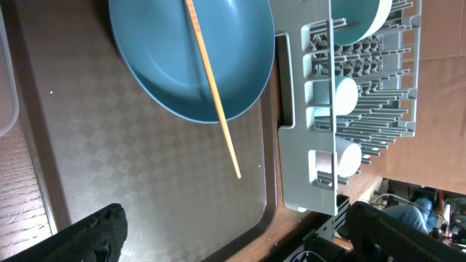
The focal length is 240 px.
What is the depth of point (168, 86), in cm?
27.1
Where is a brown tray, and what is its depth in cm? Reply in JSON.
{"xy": [119, 153], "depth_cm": 24.3}
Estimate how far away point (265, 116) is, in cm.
38.4
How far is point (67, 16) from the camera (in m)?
0.203
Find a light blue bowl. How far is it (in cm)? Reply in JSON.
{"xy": [151, 22], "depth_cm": 25.1}
